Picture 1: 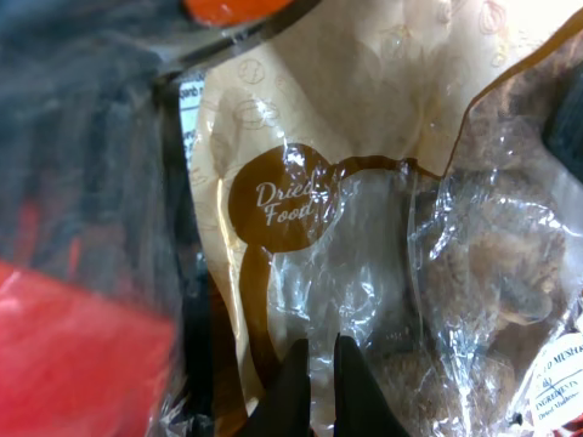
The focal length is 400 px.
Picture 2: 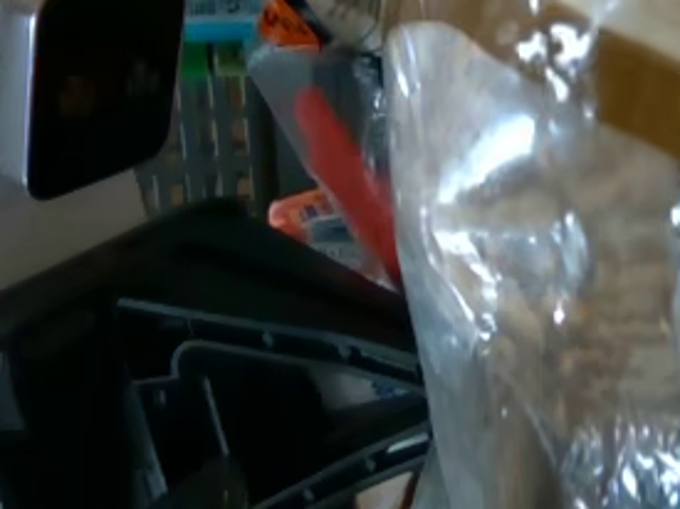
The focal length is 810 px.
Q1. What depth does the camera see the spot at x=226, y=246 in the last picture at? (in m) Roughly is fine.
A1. 0.18 metres

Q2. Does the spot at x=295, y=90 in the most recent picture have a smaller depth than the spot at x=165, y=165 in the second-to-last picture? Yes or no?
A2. no

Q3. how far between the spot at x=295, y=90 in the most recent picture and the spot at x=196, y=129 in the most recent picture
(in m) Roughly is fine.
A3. 0.43 metres

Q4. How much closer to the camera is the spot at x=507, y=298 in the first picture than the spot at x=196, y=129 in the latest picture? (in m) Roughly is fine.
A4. 0.50 metres

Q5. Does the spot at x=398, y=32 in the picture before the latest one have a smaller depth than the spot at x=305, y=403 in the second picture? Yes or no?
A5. yes

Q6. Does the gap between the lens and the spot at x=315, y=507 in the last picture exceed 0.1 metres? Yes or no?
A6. yes

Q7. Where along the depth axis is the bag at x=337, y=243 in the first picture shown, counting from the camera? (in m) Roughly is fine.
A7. 0.09 metres

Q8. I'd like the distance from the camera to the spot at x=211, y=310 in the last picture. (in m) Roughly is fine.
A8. 0.16 metres

